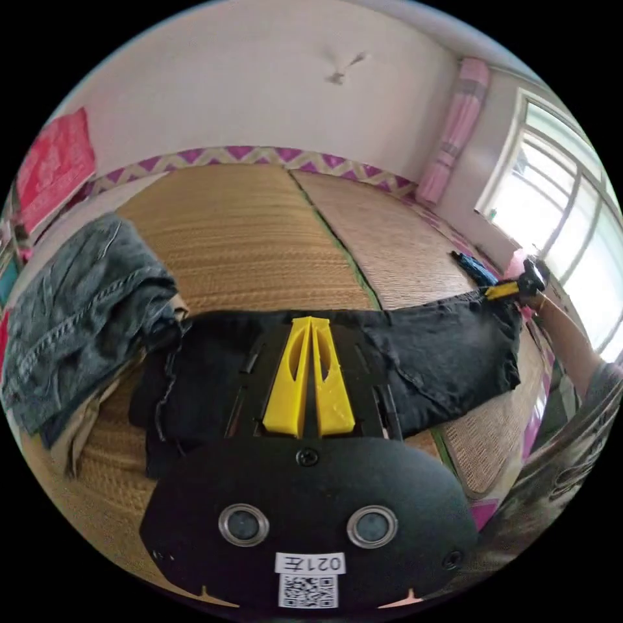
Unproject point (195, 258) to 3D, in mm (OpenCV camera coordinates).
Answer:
(-379, -188, 497)

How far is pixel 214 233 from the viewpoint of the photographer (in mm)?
601

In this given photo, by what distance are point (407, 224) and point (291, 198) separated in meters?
0.943

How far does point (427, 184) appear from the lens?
6.490ft

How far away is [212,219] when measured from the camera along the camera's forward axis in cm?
67.6

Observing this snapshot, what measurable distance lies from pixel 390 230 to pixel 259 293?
999mm

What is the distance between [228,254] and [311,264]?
276 millimetres

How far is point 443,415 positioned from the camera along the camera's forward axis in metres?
0.346

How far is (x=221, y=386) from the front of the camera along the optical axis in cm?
29.4

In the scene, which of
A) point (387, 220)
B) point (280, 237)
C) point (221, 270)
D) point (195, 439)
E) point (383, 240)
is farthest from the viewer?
point (387, 220)

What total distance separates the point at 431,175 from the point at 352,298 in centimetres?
291.5

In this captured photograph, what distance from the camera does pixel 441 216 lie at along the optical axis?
2.128 metres

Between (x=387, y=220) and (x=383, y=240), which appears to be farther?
(x=387, y=220)

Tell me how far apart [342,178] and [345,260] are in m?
2.193

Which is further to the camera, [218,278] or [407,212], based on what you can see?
[407,212]

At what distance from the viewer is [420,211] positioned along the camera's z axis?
190.8 cm

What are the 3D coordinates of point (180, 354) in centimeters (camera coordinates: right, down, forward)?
(-26.5, 7.2, 30.4)

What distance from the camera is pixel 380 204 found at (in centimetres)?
147.1

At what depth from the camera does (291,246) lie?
2.048 ft

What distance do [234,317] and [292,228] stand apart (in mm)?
517

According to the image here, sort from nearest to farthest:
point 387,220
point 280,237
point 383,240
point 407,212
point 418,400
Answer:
point 418,400 → point 280,237 → point 383,240 → point 387,220 → point 407,212

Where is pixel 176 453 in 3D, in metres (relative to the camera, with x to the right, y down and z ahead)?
(-0.225, 0.222, 0.198)

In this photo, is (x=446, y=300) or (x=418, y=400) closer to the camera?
(x=418, y=400)
